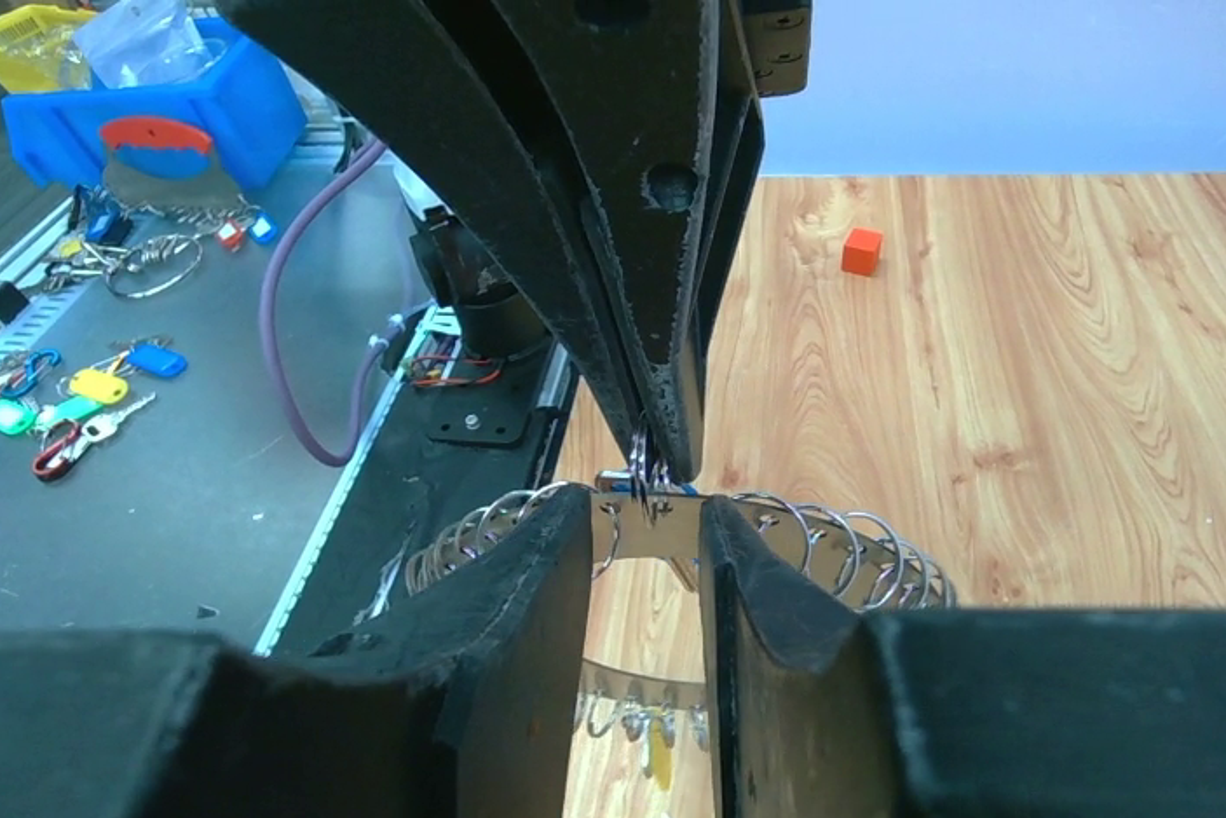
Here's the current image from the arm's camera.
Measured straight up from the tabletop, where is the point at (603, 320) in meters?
roughly 0.308 meters

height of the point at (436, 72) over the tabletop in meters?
roughly 0.357 meters

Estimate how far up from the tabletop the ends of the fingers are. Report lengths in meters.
roughly 0.270 meters

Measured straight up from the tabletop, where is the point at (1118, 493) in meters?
roughly 0.000 meters

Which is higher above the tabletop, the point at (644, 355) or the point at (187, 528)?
the point at (644, 355)

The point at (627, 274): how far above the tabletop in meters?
roughly 0.319 meters

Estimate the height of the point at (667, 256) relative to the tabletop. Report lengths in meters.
roughly 0.322 meters

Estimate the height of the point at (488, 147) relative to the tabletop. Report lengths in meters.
roughly 0.344 meters

